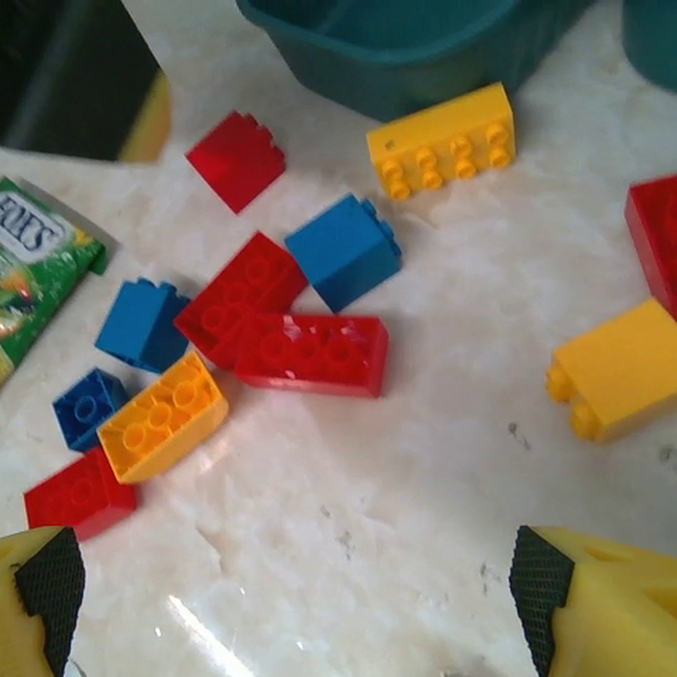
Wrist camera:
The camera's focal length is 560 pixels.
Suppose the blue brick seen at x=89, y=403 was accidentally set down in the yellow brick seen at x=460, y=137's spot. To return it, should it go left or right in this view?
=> left
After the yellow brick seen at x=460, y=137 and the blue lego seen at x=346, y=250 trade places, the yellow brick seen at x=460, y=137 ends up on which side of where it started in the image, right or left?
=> left
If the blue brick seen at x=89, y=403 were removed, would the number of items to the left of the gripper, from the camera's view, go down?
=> yes
